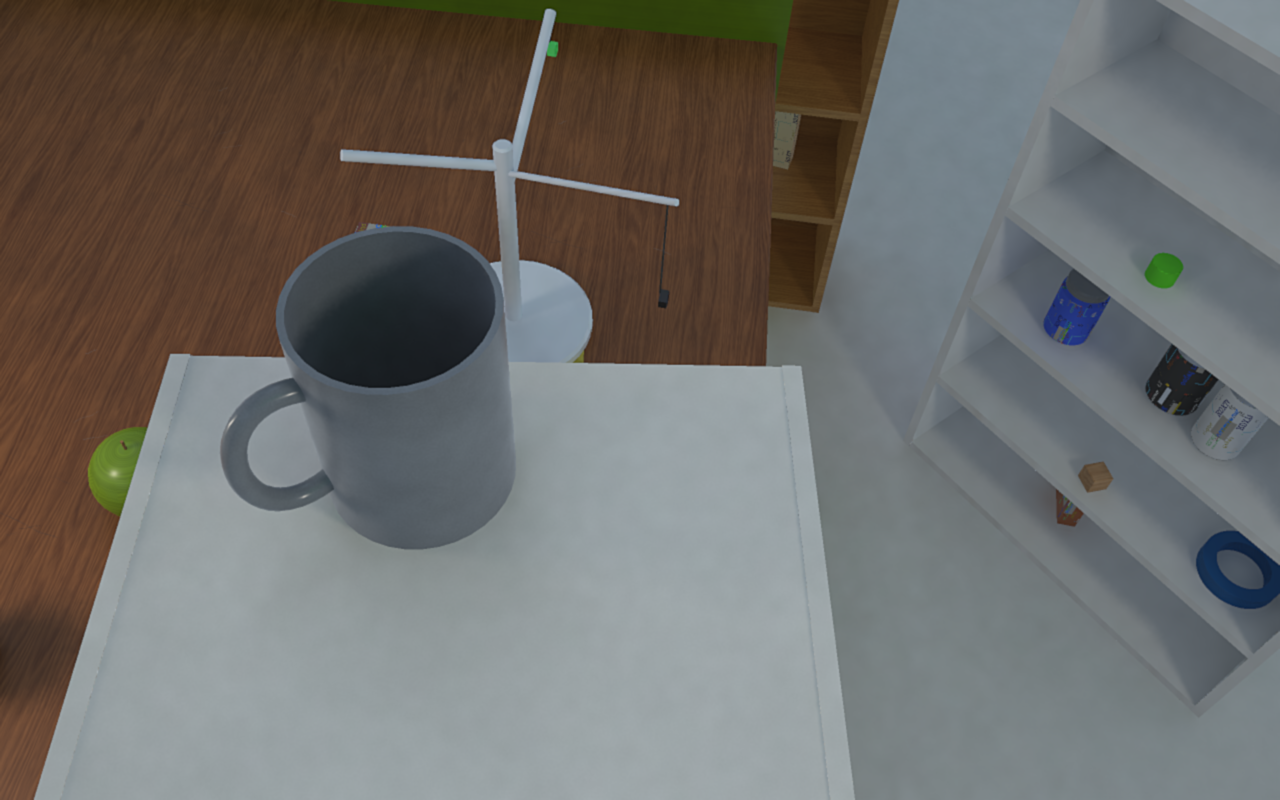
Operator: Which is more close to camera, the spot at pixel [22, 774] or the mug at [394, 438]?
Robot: The mug at [394, 438] sits closer.
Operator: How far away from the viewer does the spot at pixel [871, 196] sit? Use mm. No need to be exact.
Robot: Approximately 2365 mm.
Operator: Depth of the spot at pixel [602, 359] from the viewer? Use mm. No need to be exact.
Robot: Around 1082 mm.
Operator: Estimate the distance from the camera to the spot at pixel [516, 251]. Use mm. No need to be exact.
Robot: It's 1016 mm away.
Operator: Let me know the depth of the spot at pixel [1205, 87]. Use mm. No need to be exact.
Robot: Its depth is about 1405 mm.
